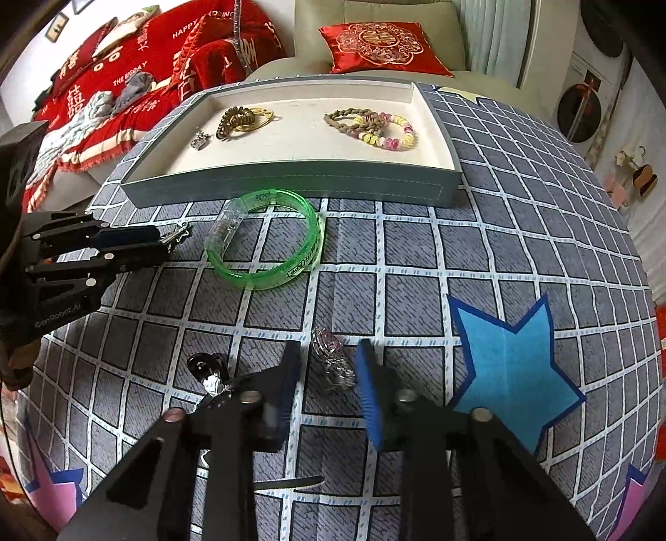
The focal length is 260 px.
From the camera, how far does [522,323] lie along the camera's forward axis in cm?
12.6

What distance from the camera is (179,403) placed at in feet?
0.387

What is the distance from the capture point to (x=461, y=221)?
0.164m

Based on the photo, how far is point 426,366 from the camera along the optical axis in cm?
12.2

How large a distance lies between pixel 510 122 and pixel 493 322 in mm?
358

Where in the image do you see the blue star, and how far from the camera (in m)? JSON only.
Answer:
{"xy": [508, 375], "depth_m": 0.113}

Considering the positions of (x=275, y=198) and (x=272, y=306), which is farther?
(x=275, y=198)

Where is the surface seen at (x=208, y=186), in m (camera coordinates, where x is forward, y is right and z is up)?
(0.174, -0.092, 0.076)

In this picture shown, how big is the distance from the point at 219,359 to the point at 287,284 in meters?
0.059

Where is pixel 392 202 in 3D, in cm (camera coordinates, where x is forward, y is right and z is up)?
(17.4, 4.8, 5.9)

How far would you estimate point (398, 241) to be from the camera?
158 millimetres

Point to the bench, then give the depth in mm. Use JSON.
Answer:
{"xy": [520, 200], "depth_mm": 176}

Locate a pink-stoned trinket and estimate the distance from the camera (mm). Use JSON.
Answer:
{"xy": [331, 360], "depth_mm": 121}

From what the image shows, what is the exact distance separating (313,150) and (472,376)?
0.212 m

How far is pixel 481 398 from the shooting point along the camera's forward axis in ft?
0.360

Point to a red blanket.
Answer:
(125,83)

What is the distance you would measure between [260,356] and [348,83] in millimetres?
324

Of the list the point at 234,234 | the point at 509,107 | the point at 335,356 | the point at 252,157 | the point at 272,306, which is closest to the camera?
the point at 335,356

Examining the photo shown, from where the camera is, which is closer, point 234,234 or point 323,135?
point 234,234

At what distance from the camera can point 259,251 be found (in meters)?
0.162

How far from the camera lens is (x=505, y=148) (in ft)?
0.715
